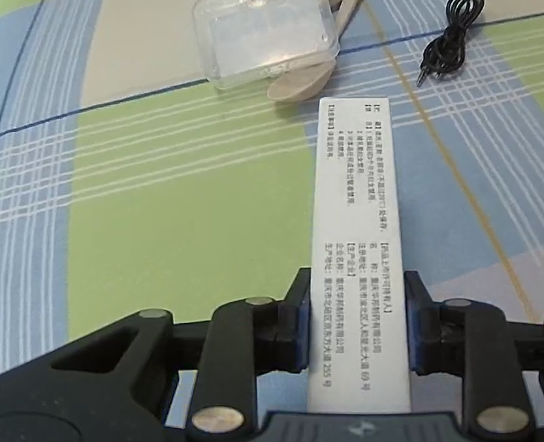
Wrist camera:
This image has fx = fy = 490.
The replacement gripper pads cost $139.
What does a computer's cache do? It keeps frequently used data close at hand so it can be accessed faster.
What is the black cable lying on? The checked cloth
How far does the beige spoon near x=299, y=85 sit from the long white medicine box near x=356, y=229, in inches? Round it. Write numbers in words. seven inches
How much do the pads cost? $139
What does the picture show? A black gripper holds a long white box with Chinese text over a checked cloth, with a clear container, a wooden utensil and a black cable beyond it.
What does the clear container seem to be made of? It seems to be made of transparent plastic.
How much depth separates the long white medicine box near x=356, y=229 from the checked tablecloth near x=109, y=151, in inches? Round it. Write numbers in words. six inches
